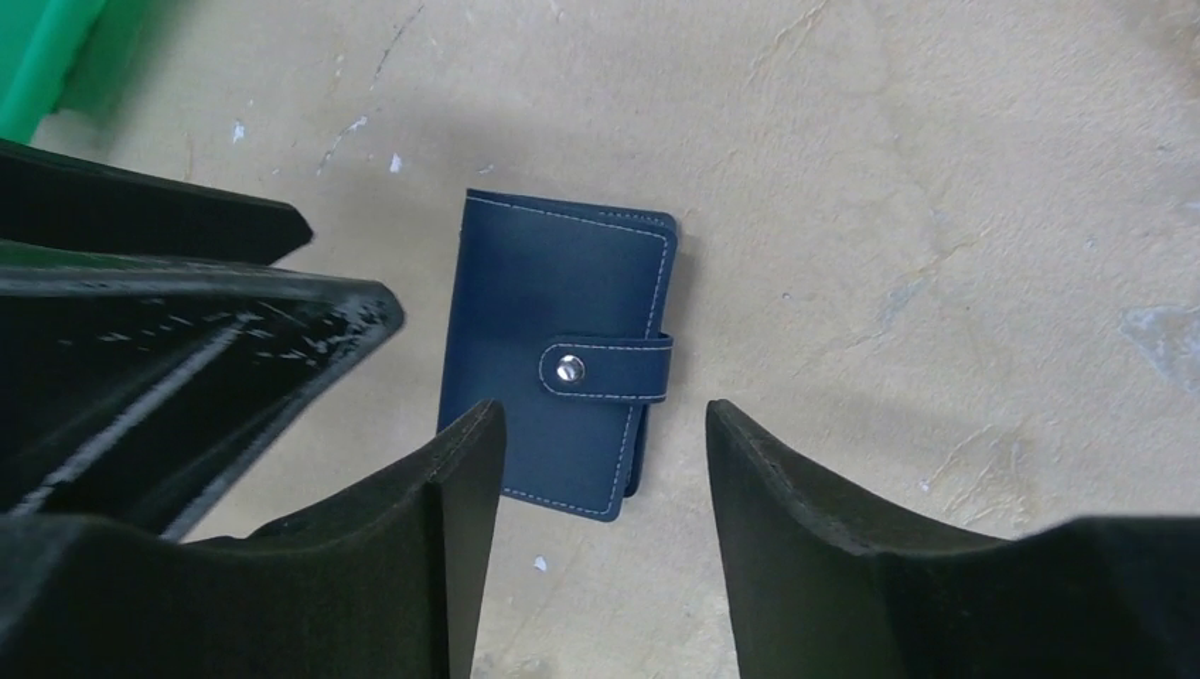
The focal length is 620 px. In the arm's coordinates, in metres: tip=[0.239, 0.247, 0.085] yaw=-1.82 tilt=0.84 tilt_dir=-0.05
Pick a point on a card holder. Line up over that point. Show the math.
Card holder: pixel (561, 345)
Where the gripper would land: (641, 383)
Gap right in the image ≈ -0.026 m
Gap up in the image ≈ 0.012 m
Image right, in the arm's axes = (cos(yaw), sin(yaw)) = (cos(-1.82), sin(-1.82)) = (-0.247, -0.969)
Image up, in the arm's axes = (-sin(yaw), cos(yaw)) = (0.969, -0.247)
Move = gap right × image right + gap up × image up = -0.026 × (-0.247, -0.969) + 0.012 × (0.969, -0.247) = (0.018, 0.022) m
Goal = tip + move = (0.239, 0.247) + (0.018, 0.022) = (0.257, 0.269) m
Length of the move = √(0.018² + 0.022²) = 0.028 m
Lined up before the move (within 0.02 m)? 0.028 ≥ 0.02, so no
